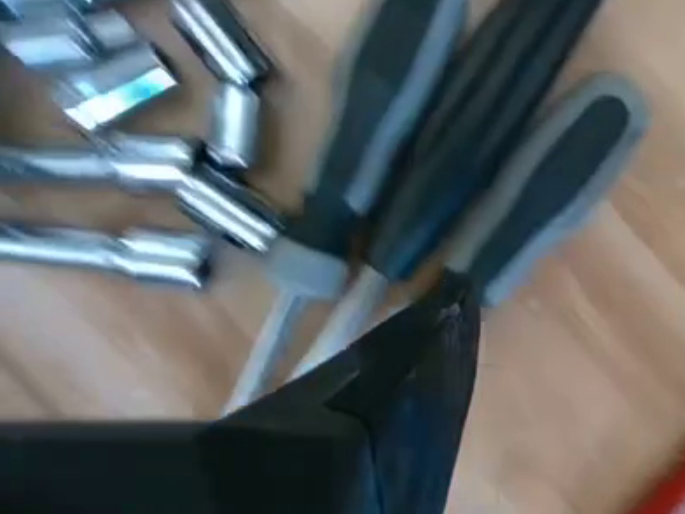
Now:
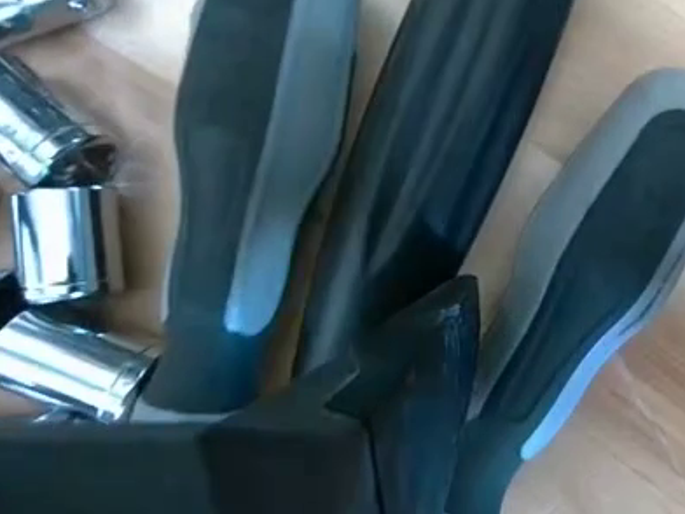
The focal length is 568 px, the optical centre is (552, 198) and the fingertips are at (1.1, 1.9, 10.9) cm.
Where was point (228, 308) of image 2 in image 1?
[350, 191]
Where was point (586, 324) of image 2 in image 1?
[537, 216]
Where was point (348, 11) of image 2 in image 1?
[458, 21]
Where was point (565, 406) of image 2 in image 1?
[517, 277]
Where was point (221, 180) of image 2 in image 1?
[367, 108]
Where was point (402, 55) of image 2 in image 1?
[471, 45]
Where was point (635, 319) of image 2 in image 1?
[567, 222]
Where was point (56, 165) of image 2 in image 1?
[251, 80]
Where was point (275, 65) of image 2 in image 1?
[416, 47]
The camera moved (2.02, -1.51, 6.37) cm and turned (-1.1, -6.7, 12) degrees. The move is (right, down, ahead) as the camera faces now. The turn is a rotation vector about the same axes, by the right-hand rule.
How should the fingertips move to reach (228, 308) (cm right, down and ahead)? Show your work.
In image 1: (350, 191)
Lens distortion: small
With the camera's turn undone = (350, 191) rotated by (1.1, 6.7, -12) degrees = (423, 215)
Shift in x = 423 - 228 = 195 px
Pixels from centre = 423 - 552 = -129 px
Depth = (focal length * move right - pixels from centre * move ahead) / shift = (568 * 2.02 - (-129) * 6.37) / 195 = (1147.36 - (-821.73)) / 195 = 1969.09 / 195 = 10.1 cm
Right of the camera = (x - centre x) * depth / focal length = (228 - 552) * 10.1 / 568 = -5.8 cm
Down from the camera = (y - centre y) * depth / focal length = (308 - 198) * 10.1 / 568 = 2.0 cm
From the fingertips = (right, down, depth) - fingertips = (-5.8, 2.0, 10.1) - (1.1, 1.9, 10.9) = (-6.9, 0.1, -0.8) cm
Between the fingers? no
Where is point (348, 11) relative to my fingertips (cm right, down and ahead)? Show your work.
In image 1: (458, 21)
Lens distortion: small
With the camera's turn undone = (458, 21) rotated by (1.1, 6.7, -12) degrees = (489, 28)
Shift in x = 489 - 348 = 141 px
Pixels from centre = 489 - 552 = -63 px
Depth = (focal length * move right - pixels from centre * move ahead) / shift = (568 * 2.02 - (-63) * 6.37) / 141 = (1147.36 - (-401.31)) / 141 = 1548.67 / 141 = 11.0 cm
Right of the camera = (x - centre x) * depth / focal length = (348 - 552) * 11.0 / 568 = -4.0 cm
Down from the camera = (y - centre y) * depth / focal length = (11 - 198) * 11.0 / 568 = -3.6 cm
From the fingertips = (right, down, depth) - fingertips = (-4.0, -3.6, 11.0) - (1.1, 1.9, 10.9) = (-5.1, -5.5, 0.1) cm
Between the fingers? no
